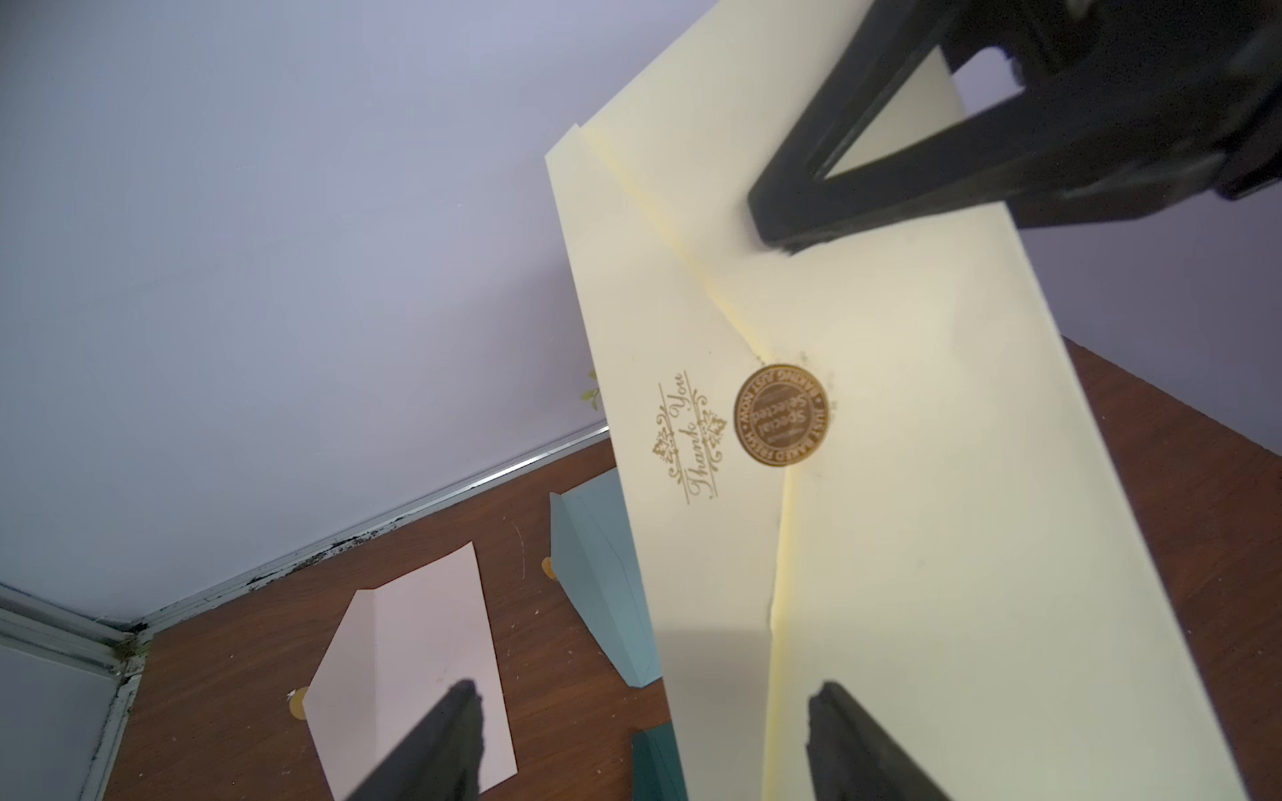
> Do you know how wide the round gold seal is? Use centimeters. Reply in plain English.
In reality, the round gold seal is 2.5 cm wide.
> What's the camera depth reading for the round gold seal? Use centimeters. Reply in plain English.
The round gold seal is at a depth of 12.0 cm.
